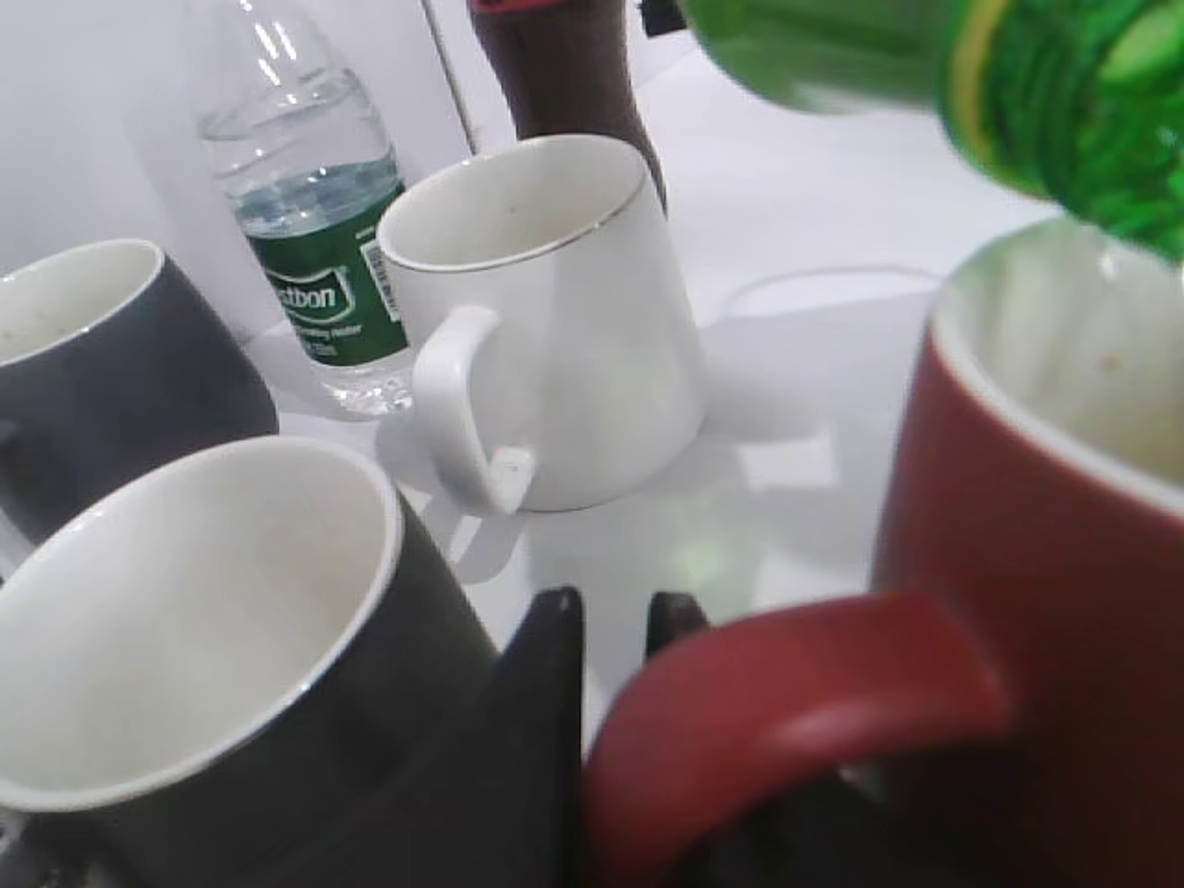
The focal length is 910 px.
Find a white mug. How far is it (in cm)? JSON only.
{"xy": [546, 313], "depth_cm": 23.9}
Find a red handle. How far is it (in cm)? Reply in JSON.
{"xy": [777, 692], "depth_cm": 7.0}
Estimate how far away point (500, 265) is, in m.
0.231
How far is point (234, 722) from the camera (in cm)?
20.8
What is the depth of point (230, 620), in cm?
20.1
